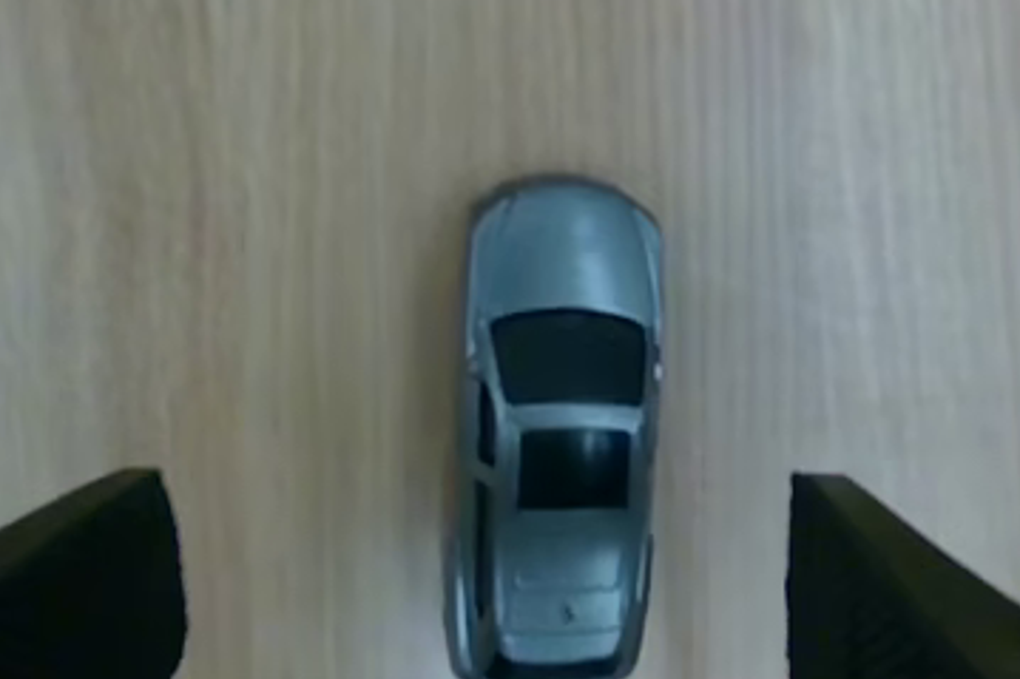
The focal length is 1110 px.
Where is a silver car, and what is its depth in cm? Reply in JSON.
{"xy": [558, 433], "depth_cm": 13.4}
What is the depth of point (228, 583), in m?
0.15
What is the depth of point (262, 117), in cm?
14.8
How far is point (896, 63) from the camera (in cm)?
16.4
